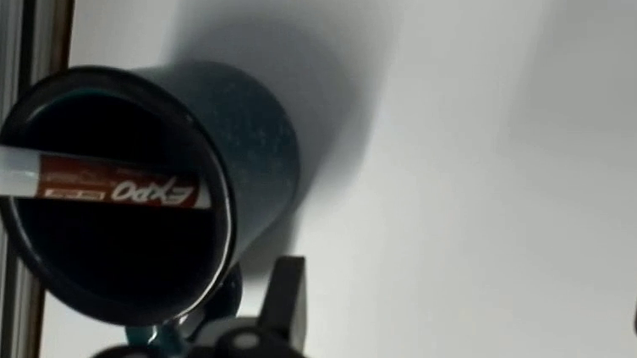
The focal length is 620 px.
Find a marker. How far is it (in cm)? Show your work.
Position in the image: (122, 179)
Edges: (93, 201), (98, 158)
Span in pixels = √((98 − 93)² + (201 − 158)²) = 43 px
Physical span ≈ 1.7 cm
Distance = focal length × physical span ÷ span in pixels = 620 × 1.7 ÷ 43 = 24.5 cm
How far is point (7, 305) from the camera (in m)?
0.354
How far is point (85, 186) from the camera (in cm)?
24.2
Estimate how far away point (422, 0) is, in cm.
27.7
